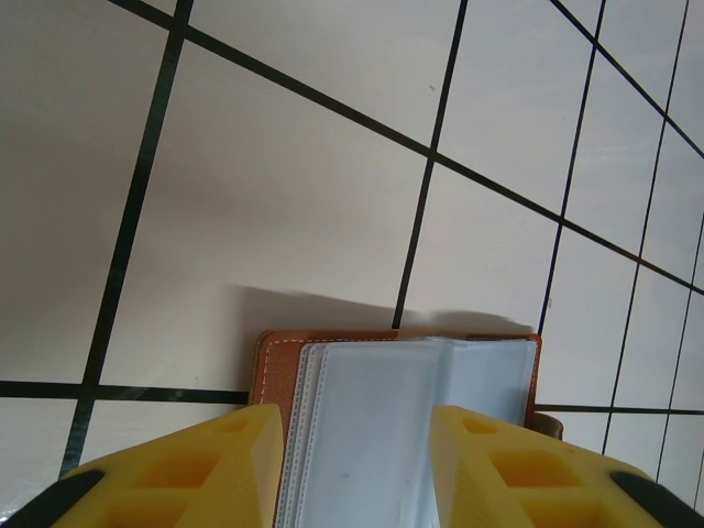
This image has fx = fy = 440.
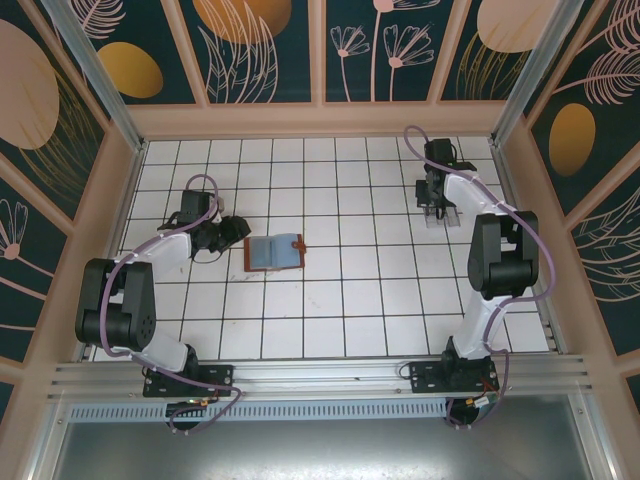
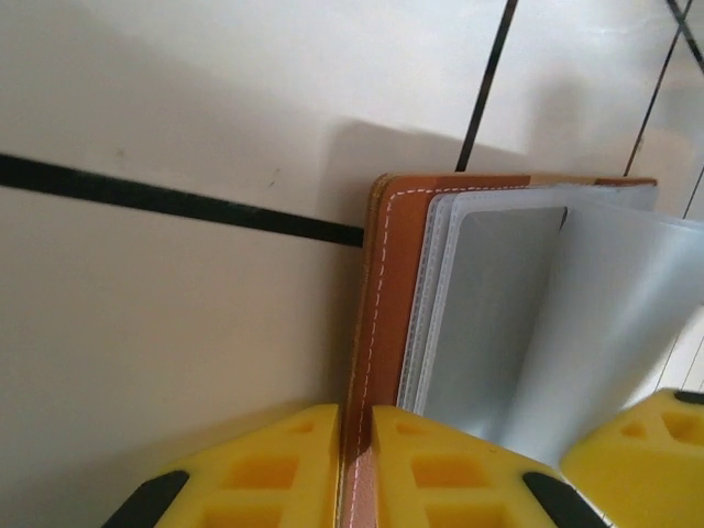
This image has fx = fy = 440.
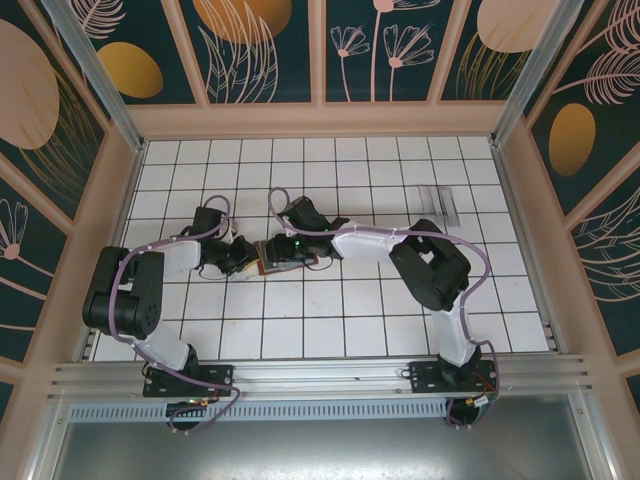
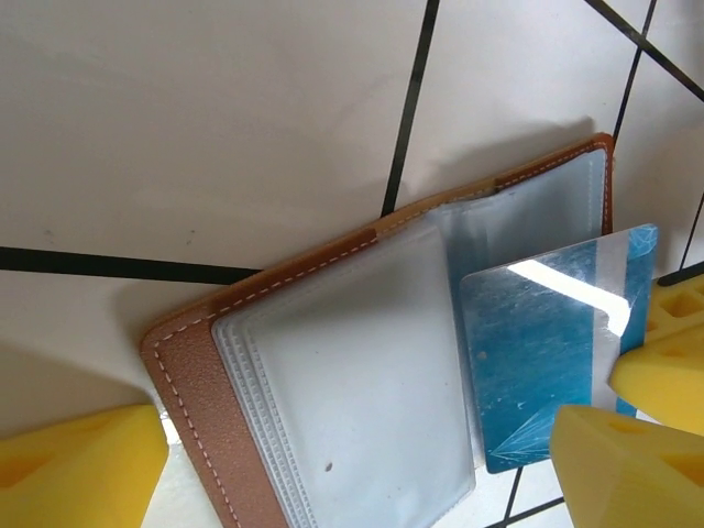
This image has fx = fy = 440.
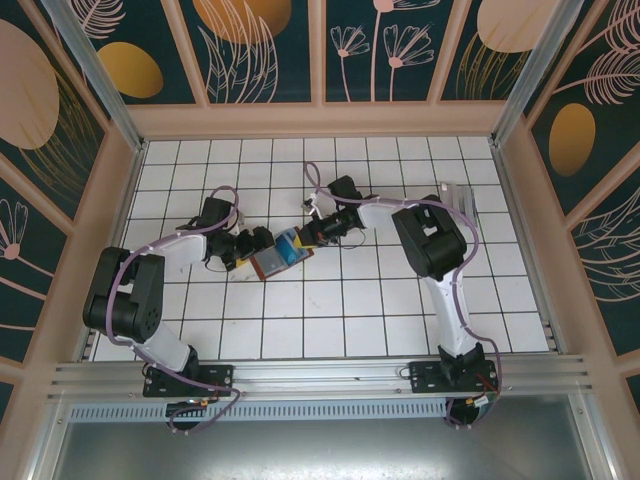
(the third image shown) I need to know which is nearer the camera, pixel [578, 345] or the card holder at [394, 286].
card holder at [394, 286]
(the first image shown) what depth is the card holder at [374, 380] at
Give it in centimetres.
16.0
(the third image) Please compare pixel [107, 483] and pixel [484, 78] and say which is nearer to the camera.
pixel [107, 483]
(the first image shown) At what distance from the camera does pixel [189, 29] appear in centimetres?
11.9
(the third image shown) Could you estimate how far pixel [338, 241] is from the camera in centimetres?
8.7
